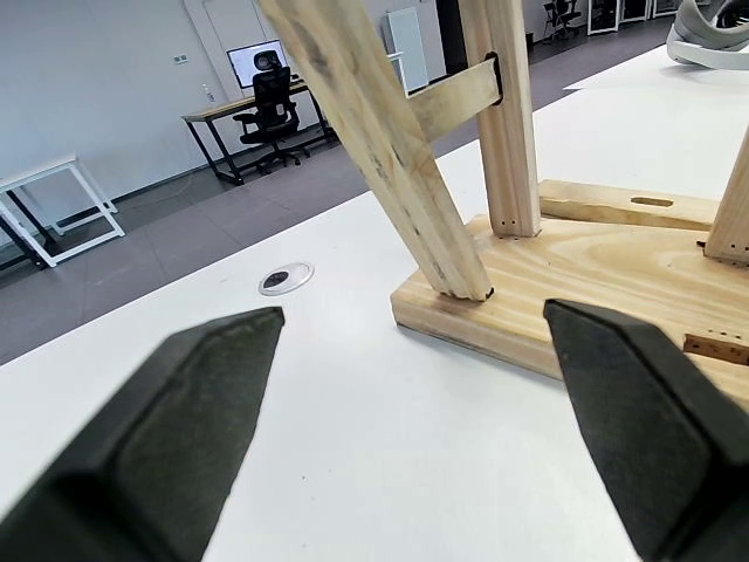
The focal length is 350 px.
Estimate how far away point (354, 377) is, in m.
0.244
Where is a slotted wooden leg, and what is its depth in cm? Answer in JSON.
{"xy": [329, 35], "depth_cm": 14.2}
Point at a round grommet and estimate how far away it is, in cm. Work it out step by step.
Pixel: (293, 275)
Opposite edges: (259, 288), (312, 270)
Size in pixels = sqrt((312 - 259)^2 + (288 - 270)^2) = 56 px
Real size ≈ 5.9 cm
Depth = focal length * real size / size in pixels = 350 * 5.9 / 56 = 36.9 cm
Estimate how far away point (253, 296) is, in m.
0.369
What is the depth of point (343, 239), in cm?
42.7
